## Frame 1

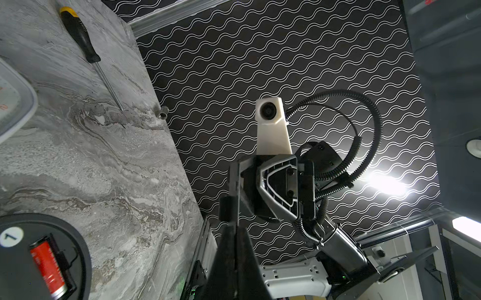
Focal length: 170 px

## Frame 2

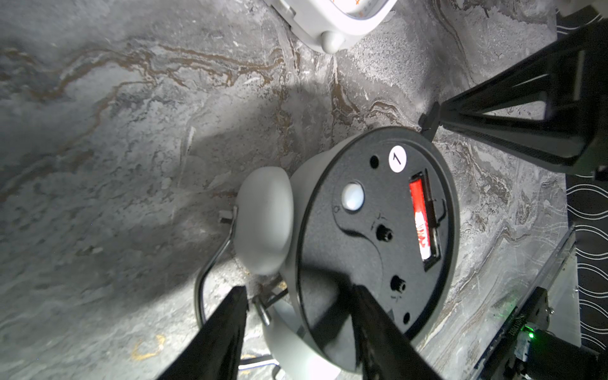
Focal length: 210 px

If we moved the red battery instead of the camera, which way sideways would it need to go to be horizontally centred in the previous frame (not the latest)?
right
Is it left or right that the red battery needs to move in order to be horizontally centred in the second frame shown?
left
